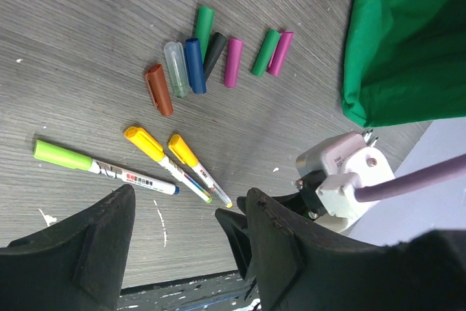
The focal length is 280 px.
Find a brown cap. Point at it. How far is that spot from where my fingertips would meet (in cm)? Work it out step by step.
Where the fingertips would meet: at (189, 191), depth ~ 14.9 cm
Brown cap: at (155, 78), depth ~ 20.5 cm
Forward = object depth - fingertip depth = 20.5 - 14.9 = 5.6 cm
Right of the fingertips ~ -2.6 cm
Down from the fingertips ~ -7.6 cm
Distance = sqrt(forward**2 + right**2 + down**2) = sqrt(5.6**2 + (-2.6)**2 + (-7.6)**2) = 9.8 cm
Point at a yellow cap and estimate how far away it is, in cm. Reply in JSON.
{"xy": [136, 134], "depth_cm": 22.0}
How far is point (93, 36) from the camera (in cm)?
18.0
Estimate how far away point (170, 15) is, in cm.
20.0
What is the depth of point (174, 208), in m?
0.308
